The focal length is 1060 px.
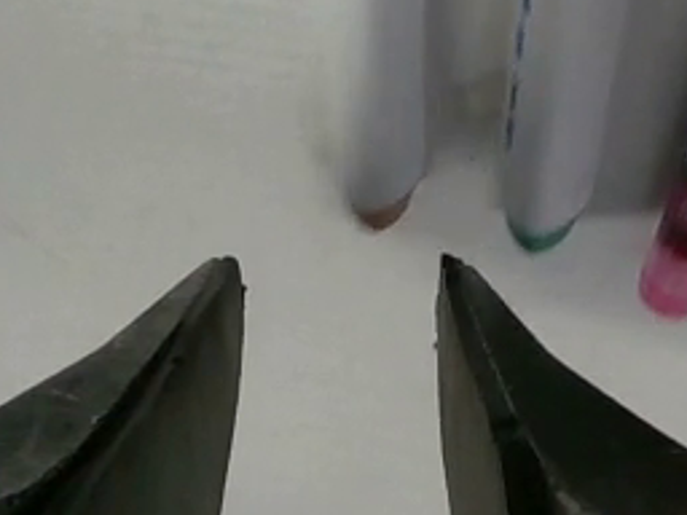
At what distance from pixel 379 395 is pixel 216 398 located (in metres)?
0.072

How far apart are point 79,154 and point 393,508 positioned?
10.9 centimetres

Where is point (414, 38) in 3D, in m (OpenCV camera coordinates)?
(0.009, -0.029, 0.138)

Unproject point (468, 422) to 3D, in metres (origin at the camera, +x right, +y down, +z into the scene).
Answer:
(0.013, 0.017, 0.112)

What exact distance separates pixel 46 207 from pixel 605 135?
10.0 centimetres

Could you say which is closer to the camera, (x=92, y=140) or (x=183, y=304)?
(x=183, y=304)

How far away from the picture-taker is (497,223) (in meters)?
0.161

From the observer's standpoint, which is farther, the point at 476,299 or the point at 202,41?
the point at 202,41

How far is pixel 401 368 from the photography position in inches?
7.73

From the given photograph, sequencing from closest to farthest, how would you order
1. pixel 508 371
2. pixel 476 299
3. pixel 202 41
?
pixel 508 371 < pixel 476 299 < pixel 202 41

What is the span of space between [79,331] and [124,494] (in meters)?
0.131

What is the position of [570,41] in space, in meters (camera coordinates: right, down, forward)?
(0.028, -0.027, 0.128)

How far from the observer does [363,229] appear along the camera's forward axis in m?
0.170

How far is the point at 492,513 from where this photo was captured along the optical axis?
0.301ft

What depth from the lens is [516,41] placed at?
127 mm

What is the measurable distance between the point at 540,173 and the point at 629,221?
2.1cm

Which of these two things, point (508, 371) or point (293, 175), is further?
point (293, 175)

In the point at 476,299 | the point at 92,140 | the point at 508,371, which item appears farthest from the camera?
the point at 92,140

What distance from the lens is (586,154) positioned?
140mm

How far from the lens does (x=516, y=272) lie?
16.8cm

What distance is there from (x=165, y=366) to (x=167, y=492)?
0.51 inches

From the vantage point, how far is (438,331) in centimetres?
18.2

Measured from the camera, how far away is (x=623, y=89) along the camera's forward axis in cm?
13.5
